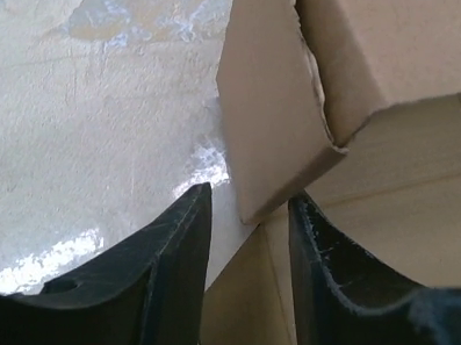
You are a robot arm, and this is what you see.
From the viewpoint of this photo, the box @ 395,62 is 8.8 cm away.
With respect to the gripper tips, the lateral displacement of the box @ 395,62 is 3.2 cm right.
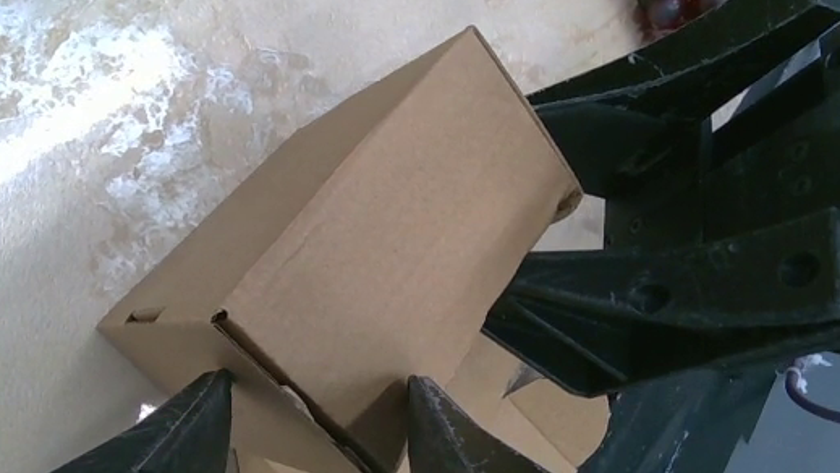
From the viewpoint of this photo, the box @ 350,271 is 14.1 cm away.
With respect to the gripper tips, the lateral displacement of the box @ 350,271 is 0.8 cm right.
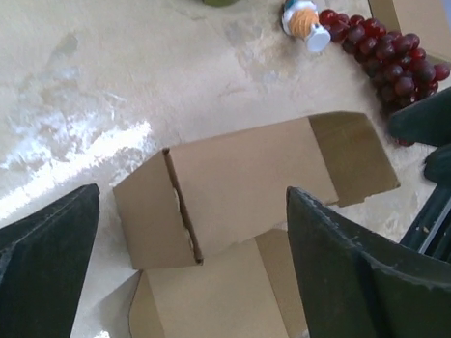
From the viewpoint of this photo, the paper box @ 232,307 is 29.1 cm away.
With respect to the gripper tips, the lateral displacement of the paper box @ 232,307 is 2.4 cm right.
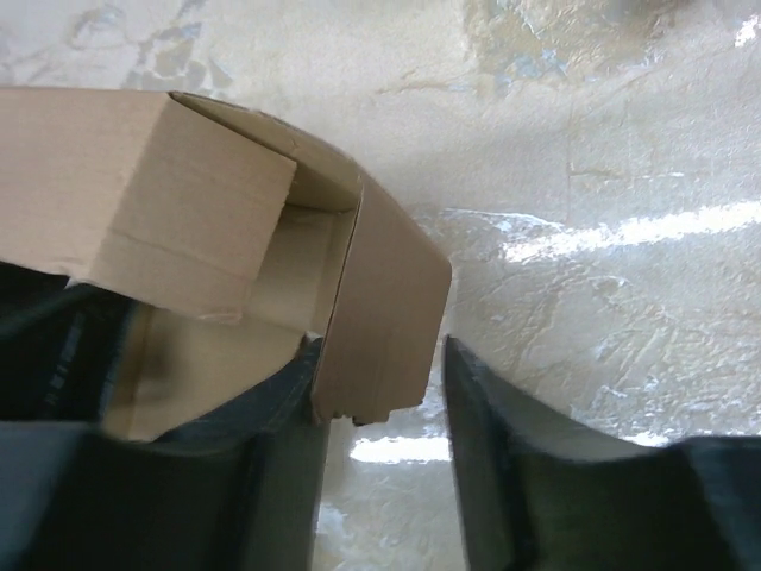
From the viewpoint of this photo, the box @ 192,205 is 13.1 cm away.
With respect to the gripper tips, the lateral displacement of the box @ 192,205 is 5.5 cm left.
